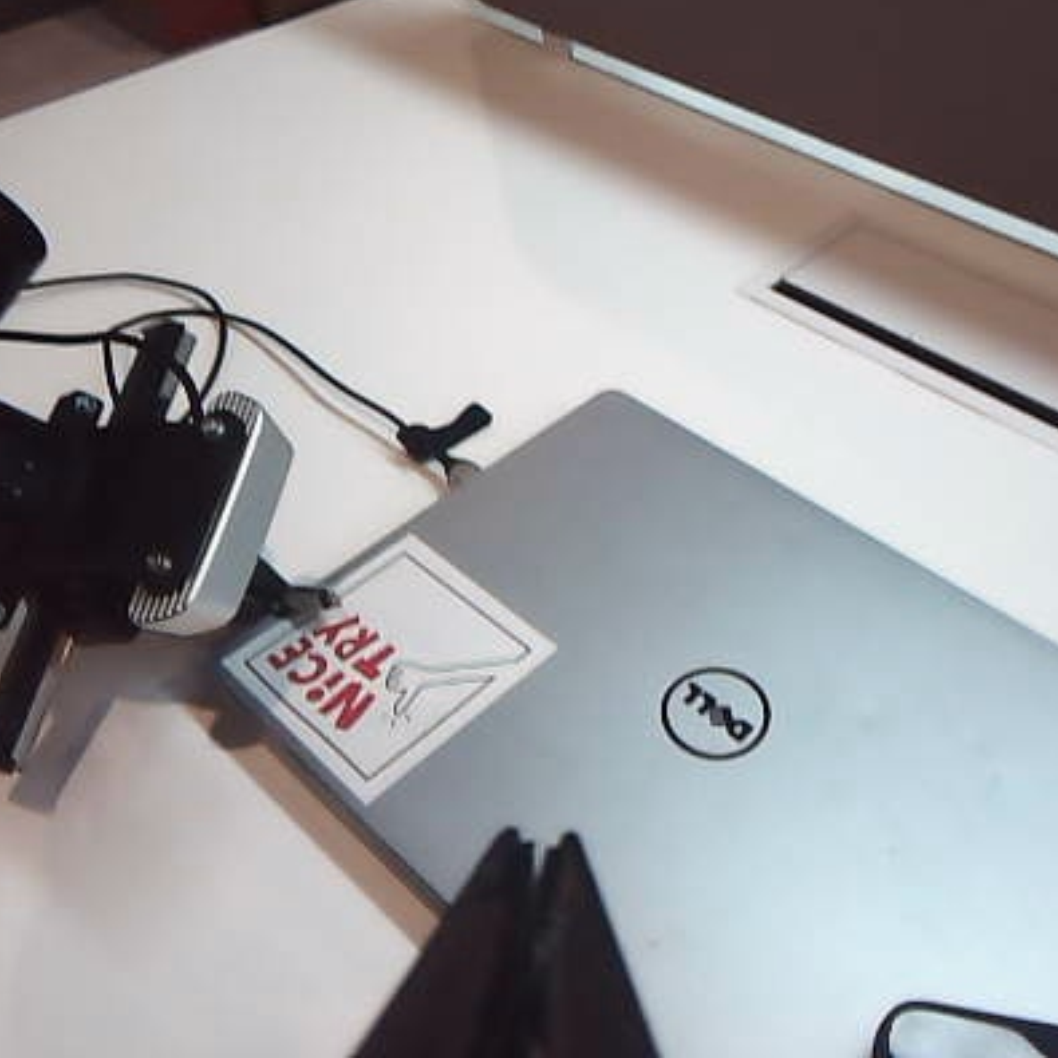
(1) Test: the paper-like white sticker at (x=419, y=649) width greater than 17 cm? (yes/no)
Solution: no
(2) What's the depth of the silver laptop in this frame in cm? Tell me briefly.
Solution: Roughly 42.3 cm.
(3) How much distance lies between the silver laptop at (x=847, y=796) and the paper-like white sticker at (x=419, y=649), point to point in cm? Tell me briefly.
Solution: Straight line: 17.0 cm.
